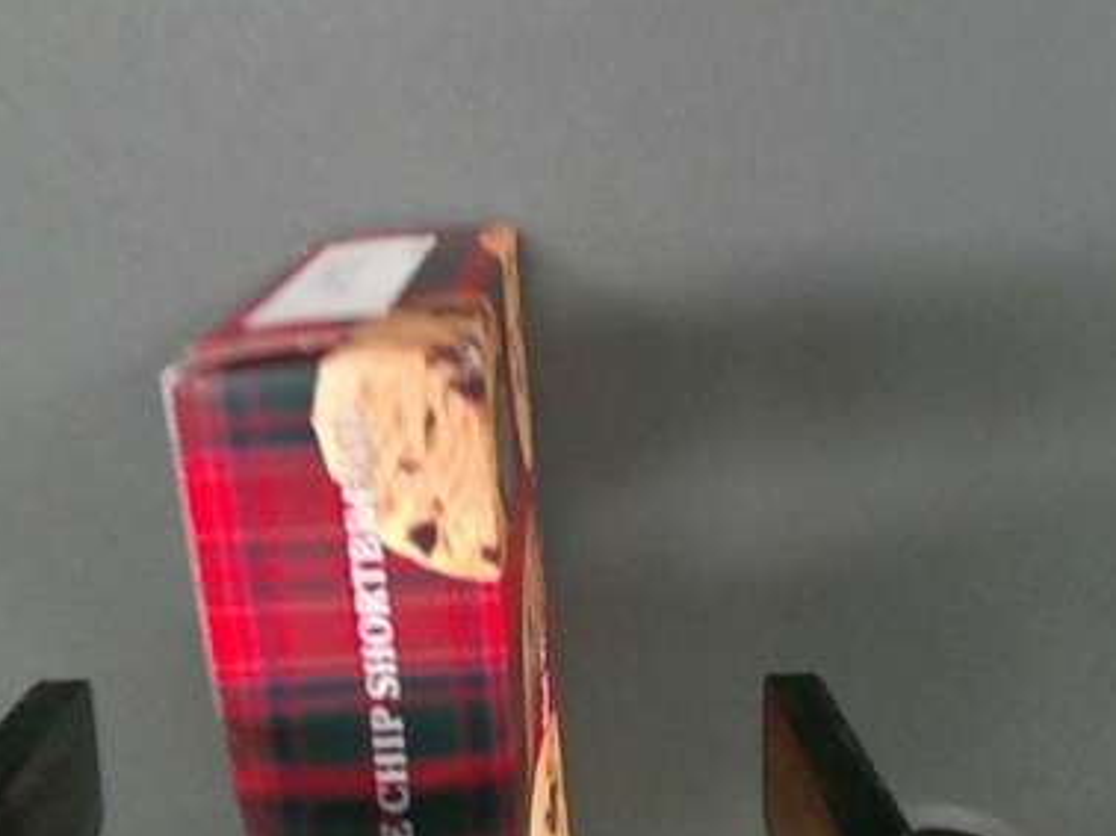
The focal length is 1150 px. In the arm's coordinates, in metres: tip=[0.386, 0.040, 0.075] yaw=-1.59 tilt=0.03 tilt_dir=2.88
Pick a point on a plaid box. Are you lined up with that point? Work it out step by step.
Plaid box: pixel (394, 624)
Going straight down, the gripper lands at: (420, 680)
Offset right in the picture ~ -0.001 m
Offset up in the picture ~ 0.015 m
Picture right, in the arm's axes = (cos(yaw), sin(yaw)) = (cos(-1.59), sin(-1.59)) = (-0.019, -1.000)
Picture up, in the arm's axes = (-sin(yaw), cos(yaw)) = (1.000, -0.019)
Move = offset right * picture right + offset up * picture up = -0.001 * (-0.019, -1.000) + 0.015 * (1.000, -0.019) = (0.015, 0.001) m
Target = tip + move = (0.386, 0.040) + (0.015, 0.001) = (0.401, 0.041) m
Distance to move = sqrt(0.015**2 + 0.001**2) = 0.015 m
Lined up (within 0.02 m)? 0.015 < 0.02, so yes
